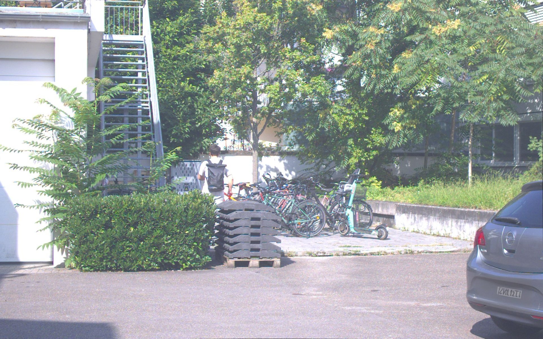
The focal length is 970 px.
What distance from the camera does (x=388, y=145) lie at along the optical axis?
2330 cm

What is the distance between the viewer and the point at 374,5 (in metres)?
24.7

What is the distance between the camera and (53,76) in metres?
16.1

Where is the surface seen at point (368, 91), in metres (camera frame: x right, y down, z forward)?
(2.38, -1.77, 23.27)

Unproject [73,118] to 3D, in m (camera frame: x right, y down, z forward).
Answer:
(-3.13, -0.75, 15.47)

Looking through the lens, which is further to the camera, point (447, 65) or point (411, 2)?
point (411, 2)

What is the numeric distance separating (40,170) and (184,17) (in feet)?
42.3

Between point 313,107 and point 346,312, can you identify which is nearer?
point 346,312

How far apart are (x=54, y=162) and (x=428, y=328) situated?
717 cm

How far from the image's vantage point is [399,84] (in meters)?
22.5

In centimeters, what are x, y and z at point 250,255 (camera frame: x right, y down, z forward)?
(-29, 131, 1434)

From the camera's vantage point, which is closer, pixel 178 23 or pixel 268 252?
pixel 268 252

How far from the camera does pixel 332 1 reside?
23.8 m

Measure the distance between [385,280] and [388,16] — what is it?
1147 centimetres

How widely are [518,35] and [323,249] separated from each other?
7.66m

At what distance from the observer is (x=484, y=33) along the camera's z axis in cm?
2157

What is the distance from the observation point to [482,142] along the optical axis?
25514 mm

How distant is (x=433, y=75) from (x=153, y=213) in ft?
30.8

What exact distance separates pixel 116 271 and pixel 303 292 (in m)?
2.95

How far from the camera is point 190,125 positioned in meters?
26.2

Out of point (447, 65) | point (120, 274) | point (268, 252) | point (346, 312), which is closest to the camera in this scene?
point (346, 312)

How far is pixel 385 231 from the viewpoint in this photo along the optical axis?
60.4 feet

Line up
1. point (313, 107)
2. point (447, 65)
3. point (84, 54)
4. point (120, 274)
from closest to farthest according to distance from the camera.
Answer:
1. point (120, 274)
2. point (84, 54)
3. point (447, 65)
4. point (313, 107)
